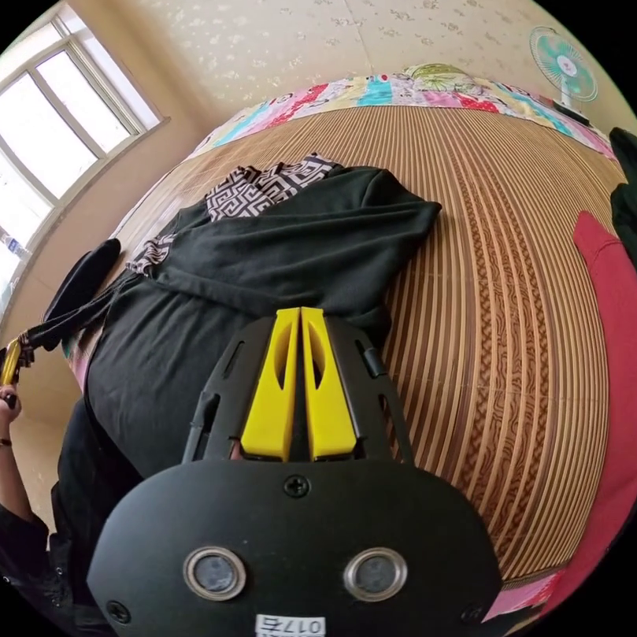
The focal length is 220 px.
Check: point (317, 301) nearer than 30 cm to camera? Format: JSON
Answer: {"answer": true}
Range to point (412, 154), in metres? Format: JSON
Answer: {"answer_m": 0.264}
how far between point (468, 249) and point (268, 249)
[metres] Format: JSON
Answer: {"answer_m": 0.192}
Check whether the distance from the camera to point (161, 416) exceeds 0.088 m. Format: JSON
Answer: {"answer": true}
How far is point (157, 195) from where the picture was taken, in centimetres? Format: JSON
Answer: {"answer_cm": 58.1}
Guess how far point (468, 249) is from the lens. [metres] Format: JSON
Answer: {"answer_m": 0.170}
